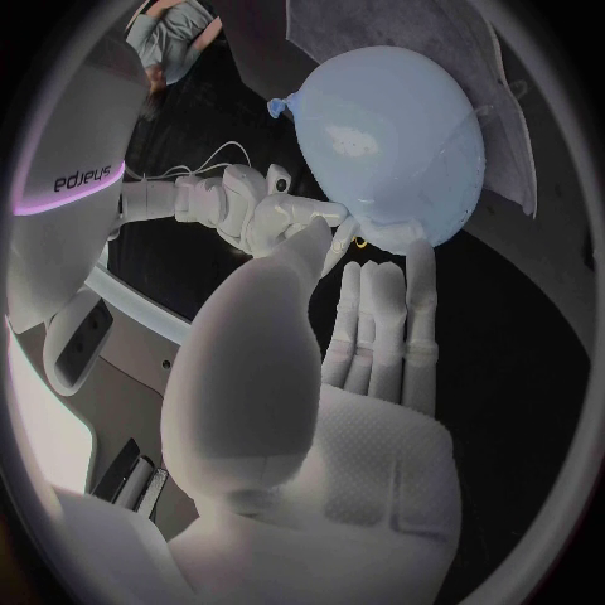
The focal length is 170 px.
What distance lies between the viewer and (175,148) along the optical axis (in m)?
0.761

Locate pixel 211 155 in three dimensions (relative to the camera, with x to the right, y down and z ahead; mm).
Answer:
(-603, -760, 851)

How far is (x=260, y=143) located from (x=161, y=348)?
5.005ft

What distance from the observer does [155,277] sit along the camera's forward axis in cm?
117.6

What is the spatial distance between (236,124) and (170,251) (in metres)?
0.915

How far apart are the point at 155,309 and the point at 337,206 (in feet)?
6.019

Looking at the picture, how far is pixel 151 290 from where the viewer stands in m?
1.220

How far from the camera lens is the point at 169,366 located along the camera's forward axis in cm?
116.8

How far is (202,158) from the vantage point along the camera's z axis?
84.4cm

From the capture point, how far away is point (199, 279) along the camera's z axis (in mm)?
1250

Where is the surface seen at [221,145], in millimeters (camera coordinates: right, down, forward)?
(-530, -800, 836)

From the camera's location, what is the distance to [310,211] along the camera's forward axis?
0.161 metres

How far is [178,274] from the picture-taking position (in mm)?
1204

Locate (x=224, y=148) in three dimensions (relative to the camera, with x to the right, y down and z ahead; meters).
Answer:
(-0.507, -0.789, 0.851)

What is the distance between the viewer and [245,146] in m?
0.861
